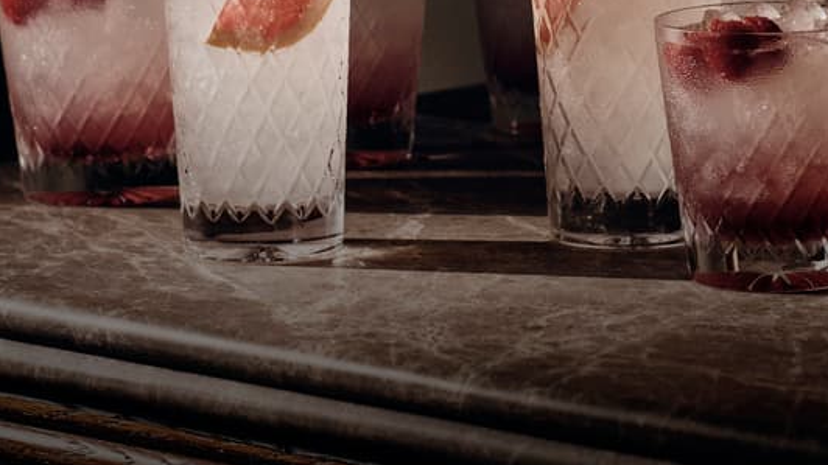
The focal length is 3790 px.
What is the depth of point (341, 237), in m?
1.509
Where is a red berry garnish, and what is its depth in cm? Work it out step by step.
Position in the image: (733, 47)
Edge pixels: (668, 47), (783, 44)
Size in pixels = √((783 - 668)² + (47 - 44)²) = 115 px
True size ≈ 4.3 cm
Depth = focal length · true size / size in pixels = 3790 · 4.3 / 115 = 141.7 cm
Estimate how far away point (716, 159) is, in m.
1.419
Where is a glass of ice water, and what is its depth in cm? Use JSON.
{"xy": [260, 72], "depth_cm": 149.5}
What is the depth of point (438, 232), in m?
1.528
